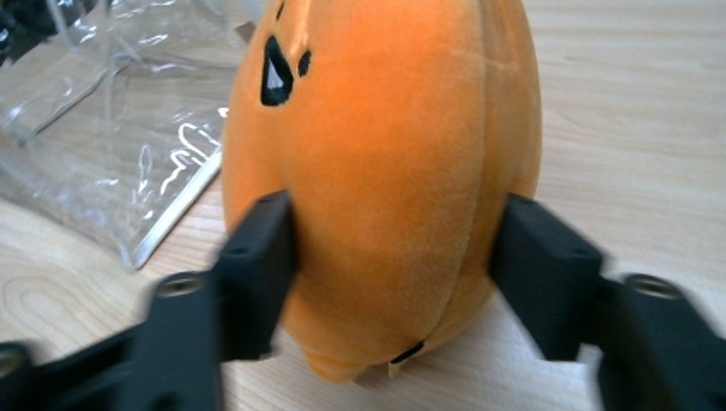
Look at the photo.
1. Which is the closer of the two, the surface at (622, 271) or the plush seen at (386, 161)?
the plush seen at (386, 161)
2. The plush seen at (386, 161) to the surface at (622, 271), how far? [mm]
approx. 142 millimetres
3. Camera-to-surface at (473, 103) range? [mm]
approx. 75 millimetres
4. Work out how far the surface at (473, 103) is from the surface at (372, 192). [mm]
approx. 27 millimetres
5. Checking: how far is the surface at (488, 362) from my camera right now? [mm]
approx. 149 millimetres
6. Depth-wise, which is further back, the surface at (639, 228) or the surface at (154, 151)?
the surface at (154, 151)
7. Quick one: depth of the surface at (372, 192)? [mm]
approx. 80 millimetres
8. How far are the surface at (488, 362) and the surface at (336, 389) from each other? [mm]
approx. 63 millimetres
